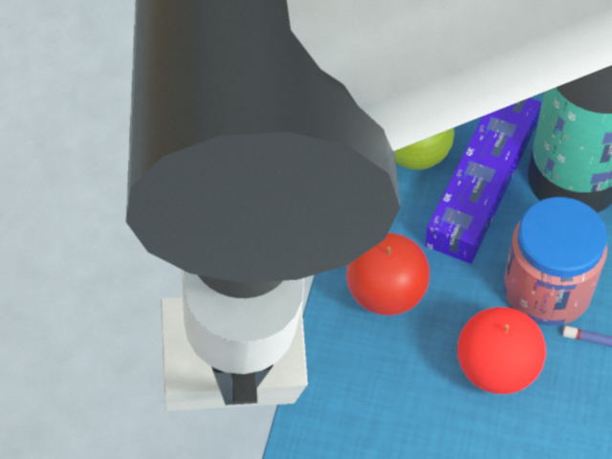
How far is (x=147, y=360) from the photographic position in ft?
5.562

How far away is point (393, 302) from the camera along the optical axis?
99.6 centimetres

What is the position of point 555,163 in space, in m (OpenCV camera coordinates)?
(0.223, -0.059, 1.038)

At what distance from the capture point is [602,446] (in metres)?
0.967

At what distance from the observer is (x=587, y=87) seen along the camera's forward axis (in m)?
0.938

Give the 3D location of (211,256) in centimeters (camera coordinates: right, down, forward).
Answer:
(-3.6, 1.1, 45.0)

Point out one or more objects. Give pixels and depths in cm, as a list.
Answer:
- jar (555, 260): 95.1 cm

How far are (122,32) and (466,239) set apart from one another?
1157 mm

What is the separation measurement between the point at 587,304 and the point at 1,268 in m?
1.051

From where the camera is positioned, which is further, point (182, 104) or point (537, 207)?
point (537, 207)

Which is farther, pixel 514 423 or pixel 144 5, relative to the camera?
pixel 514 423

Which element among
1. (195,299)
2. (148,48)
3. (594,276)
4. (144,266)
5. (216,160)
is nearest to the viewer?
(216,160)

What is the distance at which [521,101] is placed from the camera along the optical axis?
111.9 cm

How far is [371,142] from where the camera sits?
16.04 inches

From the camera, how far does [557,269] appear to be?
3.112 ft

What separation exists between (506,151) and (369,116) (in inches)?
27.36

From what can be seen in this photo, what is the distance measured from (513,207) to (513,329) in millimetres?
178

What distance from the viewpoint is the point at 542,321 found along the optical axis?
1018 millimetres
